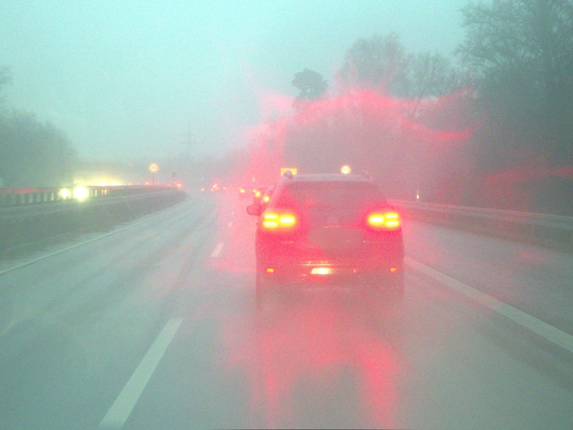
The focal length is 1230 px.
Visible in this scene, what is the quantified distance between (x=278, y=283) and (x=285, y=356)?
2.63 ft

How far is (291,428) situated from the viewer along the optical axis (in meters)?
7.71

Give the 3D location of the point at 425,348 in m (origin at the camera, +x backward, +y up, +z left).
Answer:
(-13.65, -1.48, -1.55)

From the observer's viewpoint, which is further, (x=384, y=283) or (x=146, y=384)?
(x=384, y=283)

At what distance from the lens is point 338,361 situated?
44.4ft

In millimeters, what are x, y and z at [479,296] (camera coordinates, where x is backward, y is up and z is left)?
(-13668, -903, -2152)

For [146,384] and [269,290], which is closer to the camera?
[146,384]

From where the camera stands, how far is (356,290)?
1359 cm

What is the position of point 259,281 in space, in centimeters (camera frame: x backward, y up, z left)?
(-1373, -73, 30)

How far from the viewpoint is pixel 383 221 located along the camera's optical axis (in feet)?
44.5

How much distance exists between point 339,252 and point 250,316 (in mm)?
1221

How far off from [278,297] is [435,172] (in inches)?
87.2

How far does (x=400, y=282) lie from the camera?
44.8ft

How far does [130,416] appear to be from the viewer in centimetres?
825

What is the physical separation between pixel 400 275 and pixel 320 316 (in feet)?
3.34

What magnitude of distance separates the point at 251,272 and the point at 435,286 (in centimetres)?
207

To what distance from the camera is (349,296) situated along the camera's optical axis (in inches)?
533

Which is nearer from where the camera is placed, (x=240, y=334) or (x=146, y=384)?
(x=146, y=384)

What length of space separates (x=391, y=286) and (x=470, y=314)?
921 mm

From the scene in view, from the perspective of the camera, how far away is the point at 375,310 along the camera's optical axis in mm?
13603

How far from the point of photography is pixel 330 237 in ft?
44.6
